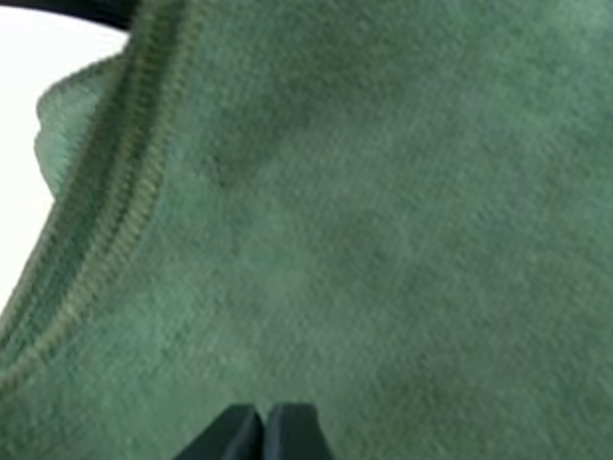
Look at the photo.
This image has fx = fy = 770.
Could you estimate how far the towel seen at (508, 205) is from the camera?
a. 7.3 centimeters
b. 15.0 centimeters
b
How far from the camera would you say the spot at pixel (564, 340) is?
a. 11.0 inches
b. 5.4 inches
b
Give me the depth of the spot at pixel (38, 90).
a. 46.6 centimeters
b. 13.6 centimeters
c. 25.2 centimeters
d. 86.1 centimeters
c
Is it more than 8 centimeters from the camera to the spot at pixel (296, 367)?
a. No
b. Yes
b
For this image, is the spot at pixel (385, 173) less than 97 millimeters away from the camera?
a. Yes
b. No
b
